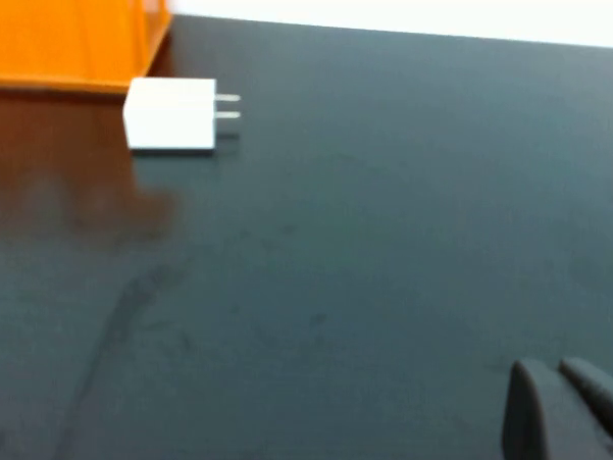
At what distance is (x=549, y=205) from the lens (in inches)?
15.37

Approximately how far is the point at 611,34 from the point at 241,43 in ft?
1.15

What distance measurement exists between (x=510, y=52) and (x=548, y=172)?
187 mm

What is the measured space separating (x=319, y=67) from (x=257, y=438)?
13.32 inches

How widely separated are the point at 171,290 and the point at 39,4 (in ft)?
0.77

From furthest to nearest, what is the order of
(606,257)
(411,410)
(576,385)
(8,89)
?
(8,89) → (606,257) → (411,410) → (576,385)

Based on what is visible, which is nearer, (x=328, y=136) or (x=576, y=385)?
(x=576, y=385)

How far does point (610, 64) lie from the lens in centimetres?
55.7

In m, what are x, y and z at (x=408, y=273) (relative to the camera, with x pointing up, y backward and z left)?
(-0.024, -0.335, -0.055)

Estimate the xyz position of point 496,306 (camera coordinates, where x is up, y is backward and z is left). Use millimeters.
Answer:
(-40, -322, -98)

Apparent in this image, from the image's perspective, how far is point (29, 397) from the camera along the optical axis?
264 millimetres

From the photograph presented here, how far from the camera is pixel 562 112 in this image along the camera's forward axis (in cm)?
48.3

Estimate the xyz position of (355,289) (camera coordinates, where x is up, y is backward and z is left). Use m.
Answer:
(-0.031, -0.324, -0.026)

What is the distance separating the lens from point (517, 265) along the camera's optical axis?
1.137ft

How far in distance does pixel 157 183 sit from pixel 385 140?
160 mm

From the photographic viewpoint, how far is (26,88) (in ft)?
1.48

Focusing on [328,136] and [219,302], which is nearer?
[219,302]

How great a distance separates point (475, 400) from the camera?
0.28 m

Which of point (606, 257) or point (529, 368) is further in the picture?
point (606, 257)

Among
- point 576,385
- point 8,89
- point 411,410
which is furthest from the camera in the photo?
point 8,89

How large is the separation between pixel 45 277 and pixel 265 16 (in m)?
0.36

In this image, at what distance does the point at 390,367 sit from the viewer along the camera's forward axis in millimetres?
288

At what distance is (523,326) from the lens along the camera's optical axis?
312 millimetres
